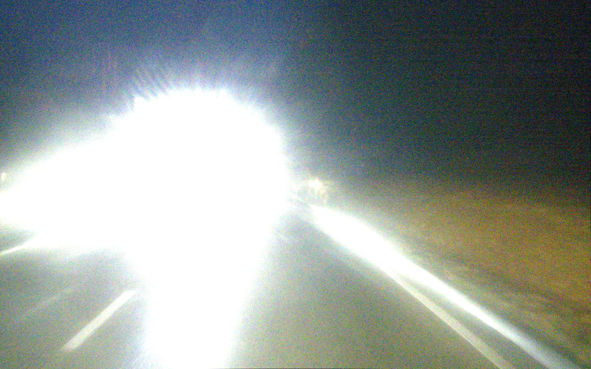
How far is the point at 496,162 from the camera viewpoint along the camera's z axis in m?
29.6

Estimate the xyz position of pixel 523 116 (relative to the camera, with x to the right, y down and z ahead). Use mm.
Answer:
(6596, -1826, 30256)

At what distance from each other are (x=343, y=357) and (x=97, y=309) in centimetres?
352

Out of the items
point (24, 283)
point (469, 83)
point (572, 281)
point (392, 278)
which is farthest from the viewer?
point (469, 83)

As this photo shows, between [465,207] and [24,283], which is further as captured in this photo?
[465,207]

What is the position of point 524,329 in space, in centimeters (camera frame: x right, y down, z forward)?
(207, 133, 948)

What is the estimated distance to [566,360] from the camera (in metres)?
7.90

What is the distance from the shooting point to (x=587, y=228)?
14280 millimetres

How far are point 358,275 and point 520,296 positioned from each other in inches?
157

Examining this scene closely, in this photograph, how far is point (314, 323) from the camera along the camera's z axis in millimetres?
10385

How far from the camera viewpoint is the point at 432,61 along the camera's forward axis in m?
43.3

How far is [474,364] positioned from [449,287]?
4.66 m

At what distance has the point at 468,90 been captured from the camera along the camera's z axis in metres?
34.7

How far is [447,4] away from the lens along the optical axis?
3668 centimetres

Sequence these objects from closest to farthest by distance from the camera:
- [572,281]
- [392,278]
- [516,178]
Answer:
1. [572,281]
2. [392,278]
3. [516,178]

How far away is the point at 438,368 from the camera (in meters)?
8.24

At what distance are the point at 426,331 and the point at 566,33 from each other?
50.4 ft

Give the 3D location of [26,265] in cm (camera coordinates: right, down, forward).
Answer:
(-390, 124, 1538)

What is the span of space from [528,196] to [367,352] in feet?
34.8

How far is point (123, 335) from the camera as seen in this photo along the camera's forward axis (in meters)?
9.43

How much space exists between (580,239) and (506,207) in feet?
17.4

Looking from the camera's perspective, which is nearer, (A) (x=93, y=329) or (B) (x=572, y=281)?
(A) (x=93, y=329)

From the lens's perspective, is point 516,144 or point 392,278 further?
point 516,144
